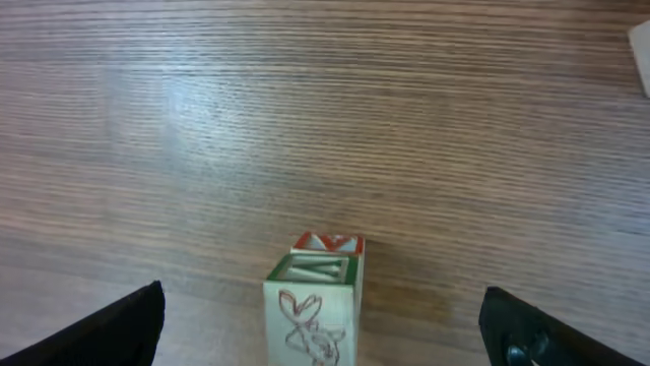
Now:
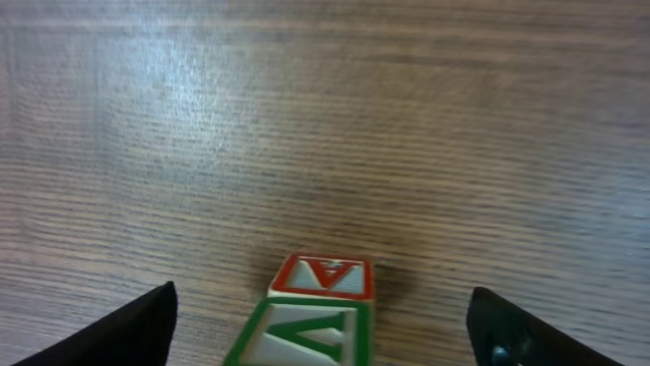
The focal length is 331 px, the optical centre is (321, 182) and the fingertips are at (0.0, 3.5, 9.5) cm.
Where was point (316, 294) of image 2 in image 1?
[324, 251]
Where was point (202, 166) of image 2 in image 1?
[241, 167]
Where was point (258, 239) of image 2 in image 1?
[281, 221]
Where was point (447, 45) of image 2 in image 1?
[413, 84]
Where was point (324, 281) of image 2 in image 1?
[329, 246]
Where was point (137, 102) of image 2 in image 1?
[196, 121]
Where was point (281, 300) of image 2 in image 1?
[299, 254]
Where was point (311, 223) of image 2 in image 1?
[320, 209]
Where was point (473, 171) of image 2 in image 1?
[436, 171]
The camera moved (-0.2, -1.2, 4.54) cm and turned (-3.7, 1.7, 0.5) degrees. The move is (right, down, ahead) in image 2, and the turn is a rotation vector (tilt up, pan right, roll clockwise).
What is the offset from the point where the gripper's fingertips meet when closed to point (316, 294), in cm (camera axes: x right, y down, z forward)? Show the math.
Match in image 1: (324, 251)
Lens distortion: small
With the camera's turn undone = (324, 251) rotated by (3.7, -1.7, -0.5) degrees = (315, 229)
Parallax in y = 229 − 294 = -65 px
Pixels from centre = 229 − 182 = 47 px
Depth = (focal length × move down − pixels from centre × move ahead) / parallax = (331 × (-1.2) − 47 × 4.54) / (-65) = (-397.2 − 213.38) / (-65) = -610.58 / (-65) = 9.4 cm
Right of the camera = (x − centre x) × depth / focal length = (316 − 321) × 9.4 / 331 = -0.1 cm
Down from the camera = (y − centre y) × depth / focal length = (294 − 182) × 9.4 / 331 = 3.2 cm
Offset = (right, down, depth) − fingertips = (-0.1, 3.2, 9.4) − (0.0, 3.5, 9.5) = (-0.1, -0.3, -0.1) cm
Would closing now pinch that exact spot? yes
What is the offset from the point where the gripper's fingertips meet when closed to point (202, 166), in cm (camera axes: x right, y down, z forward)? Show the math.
Match in image 1: (241, 167)
Lens distortion: small
With the camera's turn undone = (241, 167) rotated by (3.7, -1.7, -0.5) degrees = (230, 146)
Parallax in x = 230 − 202 = 28 px
Pixels from centre = 230 − 321 = -91 px
Depth = (focal length × move right − pixels from centre × move ahead) / parallax = (331 × (-0.2) − (-91) × 4.54) / 28 = (-66.2 − (-413.14)) / 28 = 346.94 / 28 = 12.4 cm
Right of the camera = (x − centre x) × depth / focal length = (202 − 321) × 12.4 / 331 = -4.5 cm
Down from the camera = (y − centre y) × depth / focal length = (166 − 182) × 12.4 / 331 = -0.6 cm
Offset = (right, down, depth) − fingertips = (-4.5, -0.6, 12.4) − (0.0, 3.5, 9.5) = (-4.5, -4.1, 2.9) cm
Would closing now pinch that exact spot? no
